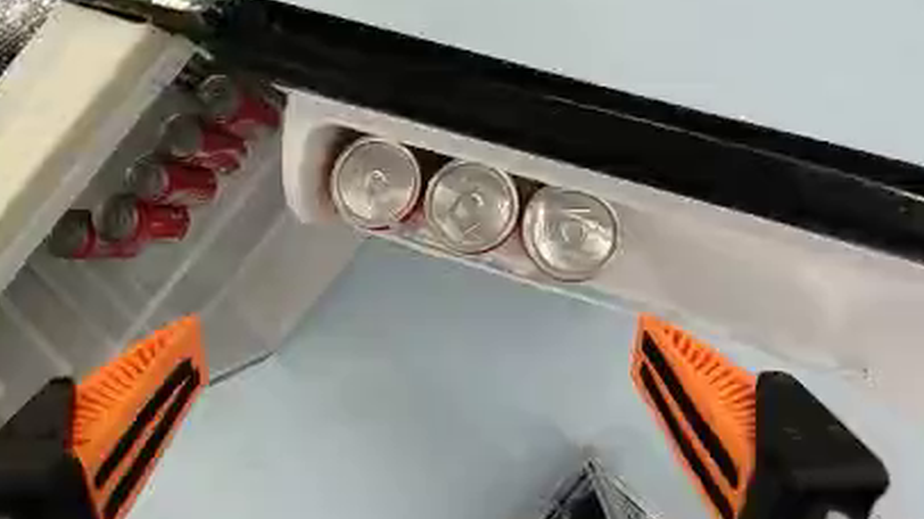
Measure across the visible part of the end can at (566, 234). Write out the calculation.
True size ≈ 5.4 cm
Edge pixels: (521, 219), (614, 250)
Size in pixels = √((614 − 521)² + (250 − 219)²) = 98 px
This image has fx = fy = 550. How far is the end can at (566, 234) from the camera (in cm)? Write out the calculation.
Depth = focal length × true size ÷ size in pixels = 550 × 5.4 ÷ 98 = 30.3 cm
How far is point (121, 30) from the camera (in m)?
0.27
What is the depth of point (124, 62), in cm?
26.9
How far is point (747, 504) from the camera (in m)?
0.12
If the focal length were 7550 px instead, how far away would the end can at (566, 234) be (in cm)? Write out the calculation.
Depth = focal length × true size ÷ size in pixels = 7550 × 5.4 ÷ 98 = 416.0 cm
